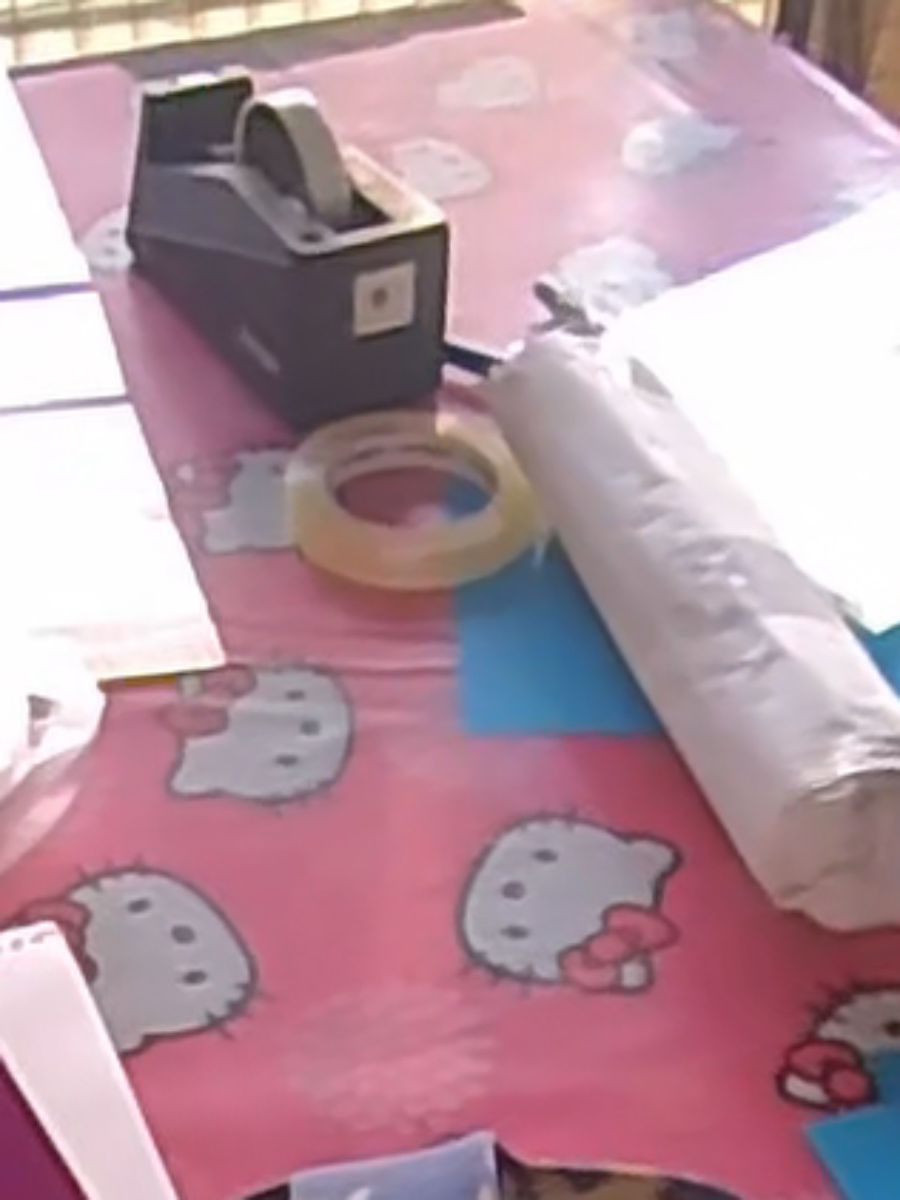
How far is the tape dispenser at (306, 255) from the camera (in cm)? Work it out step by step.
Endpoints: (143, 98), (436, 392)
Real size ≈ 19.8 cm
Apparent size = √((436 - 143)² + (392 - 98)²) = 415 px
Focal length ≈ 2020 px
Distance from the camera = focal length · real size / apparent size = 2020 · 19.8 / 415 = 96.4 cm
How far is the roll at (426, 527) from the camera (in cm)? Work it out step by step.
Endpoints: (286, 504), (539, 504)
Real size ≈ 10.9 cm
Apparent size = 539 - 286 = 253 px
Distance from the camera = focal length · real size / apparent size = 2020 · 10.9 / 253 = 87.0 cm
